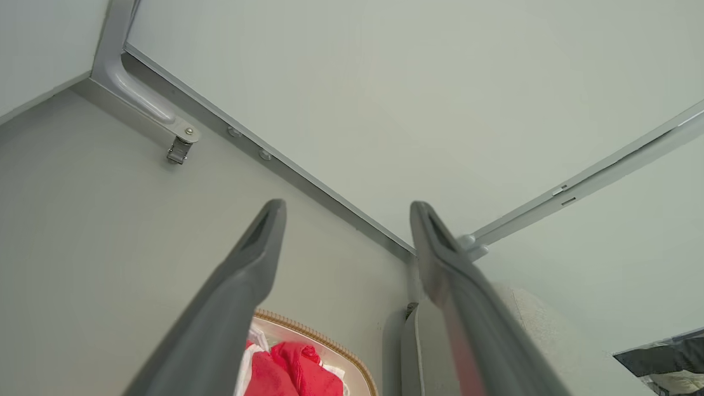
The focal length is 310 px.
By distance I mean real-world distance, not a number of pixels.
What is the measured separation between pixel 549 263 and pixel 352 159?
68.8cm

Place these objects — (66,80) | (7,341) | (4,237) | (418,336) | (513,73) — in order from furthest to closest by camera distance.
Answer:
(418,336) → (513,73) → (66,80) → (4,237) → (7,341)

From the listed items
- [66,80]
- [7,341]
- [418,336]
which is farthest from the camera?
[418,336]

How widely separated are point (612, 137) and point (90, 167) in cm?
102.7

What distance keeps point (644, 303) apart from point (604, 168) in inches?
26.29

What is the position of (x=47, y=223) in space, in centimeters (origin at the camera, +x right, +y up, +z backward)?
(-44.1, -3.7, -41.7)

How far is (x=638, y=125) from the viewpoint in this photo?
25.51 inches

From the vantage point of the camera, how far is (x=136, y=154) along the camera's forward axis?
570 millimetres

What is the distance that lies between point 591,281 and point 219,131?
1.191 meters

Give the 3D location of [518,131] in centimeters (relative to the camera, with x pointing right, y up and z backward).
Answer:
(35.9, 14.4, -67.3)

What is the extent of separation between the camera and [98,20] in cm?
43.0

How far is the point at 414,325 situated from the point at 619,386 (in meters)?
0.416

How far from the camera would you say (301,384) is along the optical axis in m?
0.410

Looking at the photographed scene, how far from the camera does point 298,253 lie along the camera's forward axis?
0.717 metres

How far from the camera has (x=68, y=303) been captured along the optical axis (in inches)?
15.30

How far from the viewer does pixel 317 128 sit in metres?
0.696

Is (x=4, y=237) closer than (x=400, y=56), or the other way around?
(x=4, y=237)

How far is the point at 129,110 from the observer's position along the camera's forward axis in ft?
1.967

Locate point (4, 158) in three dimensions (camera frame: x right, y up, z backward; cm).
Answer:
(-52.0, 5.9, -41.6)

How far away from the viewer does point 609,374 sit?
62.1 cm

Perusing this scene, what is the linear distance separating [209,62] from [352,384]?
65.3 centimetres

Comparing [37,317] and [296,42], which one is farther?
[296,42]
